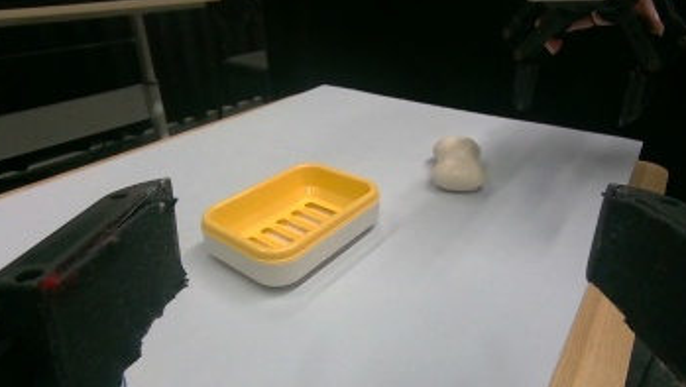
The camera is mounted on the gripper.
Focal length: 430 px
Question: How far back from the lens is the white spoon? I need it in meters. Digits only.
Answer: white spoon not visible

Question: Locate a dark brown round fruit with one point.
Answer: not in frame

Question: Where in the image do you see the dish, and how far from the camera (in meters)?
Answer: (291, 221), 0.363 m

Question: Point to the soap.
Answer: (458, 162)

